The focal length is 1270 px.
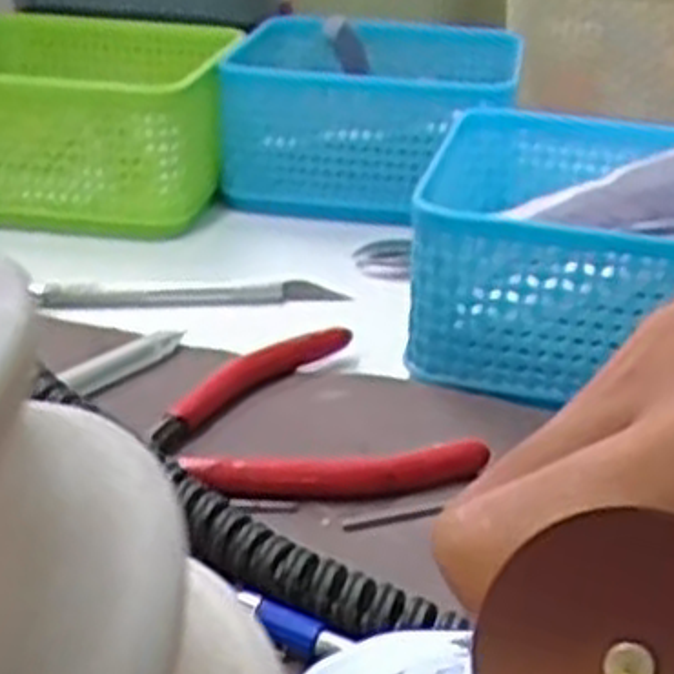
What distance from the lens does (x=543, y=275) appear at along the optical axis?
38.2 centimetres

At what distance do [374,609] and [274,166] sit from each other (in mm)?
299

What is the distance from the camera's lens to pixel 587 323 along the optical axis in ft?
1.261

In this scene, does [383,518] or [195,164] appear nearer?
[383,518]

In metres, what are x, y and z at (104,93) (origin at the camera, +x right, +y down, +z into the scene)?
(-0.091, -0.095, 0.504)

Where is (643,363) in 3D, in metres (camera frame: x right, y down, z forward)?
(0.047, 0.004, 0.195)

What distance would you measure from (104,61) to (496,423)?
1.084 feet

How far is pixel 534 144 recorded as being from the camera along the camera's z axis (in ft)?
1.620

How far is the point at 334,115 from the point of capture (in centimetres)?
54.0

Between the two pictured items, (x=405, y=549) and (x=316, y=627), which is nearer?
(x=316, y=627)

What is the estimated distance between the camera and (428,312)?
0.397 m

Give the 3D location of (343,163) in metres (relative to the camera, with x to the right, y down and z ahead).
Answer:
(0.003, -0.074, 0.546)

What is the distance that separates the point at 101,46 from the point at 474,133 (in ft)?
0.698

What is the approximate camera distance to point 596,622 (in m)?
0.131

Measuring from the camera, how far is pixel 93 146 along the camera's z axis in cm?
51.3

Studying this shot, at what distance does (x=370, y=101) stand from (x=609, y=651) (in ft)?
1.398

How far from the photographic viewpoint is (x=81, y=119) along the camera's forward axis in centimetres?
50.8

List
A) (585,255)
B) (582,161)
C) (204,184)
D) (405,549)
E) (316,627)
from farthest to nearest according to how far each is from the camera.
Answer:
1. (204,184)
2. (582,161)
3. (585,255)
4. (405,549)
5. (316,627)

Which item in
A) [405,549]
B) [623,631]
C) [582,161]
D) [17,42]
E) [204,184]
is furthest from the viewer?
[17,42]

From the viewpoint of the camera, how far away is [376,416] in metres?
0.392

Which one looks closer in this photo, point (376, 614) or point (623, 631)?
point (623, 631)

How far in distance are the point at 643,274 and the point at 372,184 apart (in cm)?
19.4

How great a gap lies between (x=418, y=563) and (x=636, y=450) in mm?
166
